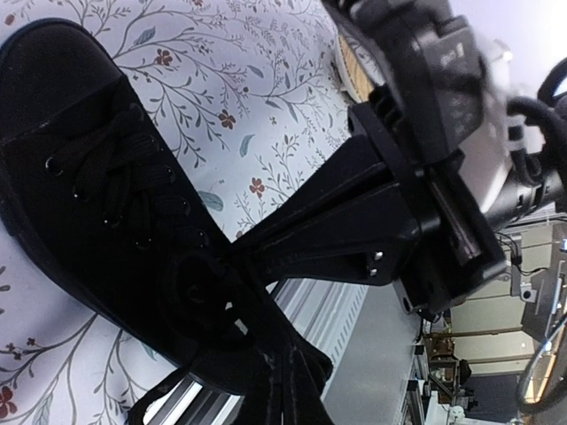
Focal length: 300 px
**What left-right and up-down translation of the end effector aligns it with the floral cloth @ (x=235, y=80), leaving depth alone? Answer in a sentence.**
Shift it 43 millimeters left and 82 millimeters up.

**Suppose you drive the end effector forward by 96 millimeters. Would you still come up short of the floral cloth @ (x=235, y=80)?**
Yes.

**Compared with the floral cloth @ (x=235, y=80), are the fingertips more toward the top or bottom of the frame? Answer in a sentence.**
The fingertips are closer to the bottom edge than the floral cloth @ (x=235, y=80).

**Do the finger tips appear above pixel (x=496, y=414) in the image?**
Yes.

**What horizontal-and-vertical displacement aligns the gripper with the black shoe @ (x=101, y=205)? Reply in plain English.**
Needs 75 millimeters left and 41 millimeters up to point at the black shoe @ (x=101, y=205).

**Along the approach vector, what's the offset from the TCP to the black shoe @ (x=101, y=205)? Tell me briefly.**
About 37 millimeters.

